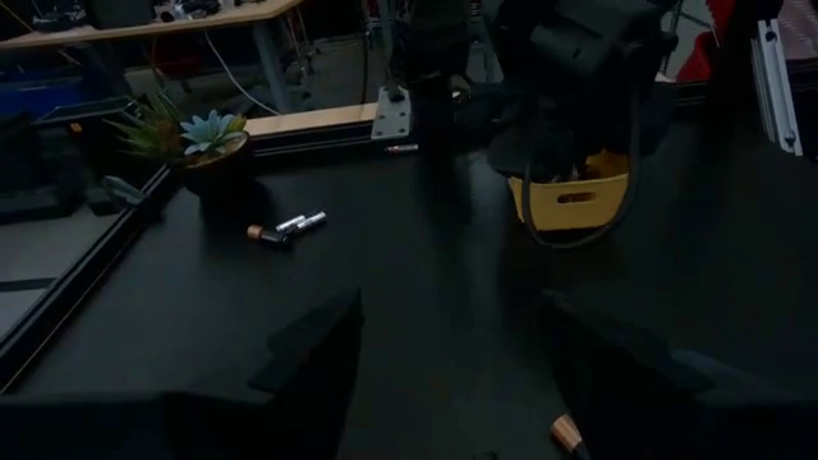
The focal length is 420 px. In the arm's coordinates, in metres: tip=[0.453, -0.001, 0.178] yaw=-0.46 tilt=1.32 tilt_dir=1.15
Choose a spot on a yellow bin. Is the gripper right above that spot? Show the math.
Yellow bin: pixel (571, 205)
Going straight down, the gripper lands: below the picture
Gap right in the picture ~ 0.112 m
Gap up in the picture ~ 0.227 m
Picture right, in the arm's axes = (cos(yaw), sin(yaw)) = (cos(-0.46), sin(-0.46)) = (0.896, -0.444)
Picture up, in the arm's axes = (-sin(yaw), cos(yaw)) = (0.444, 0.896)
Move = gap right * picture right + gap up * picture up = 0.112 * (0.896, -0.444) + 0.227 * (0.444, 0.896) = (0.201, 0.154) m
Goal = tip + move = (0.453, -0.001) + (0.201, 0.154) = (0.654, 0.153) m
Length of the move = sqrt(0.201**2 + 0.154**2) = 0.253 m
Lined up (within 0.02 m)? 0.253 >= 0.02, so no
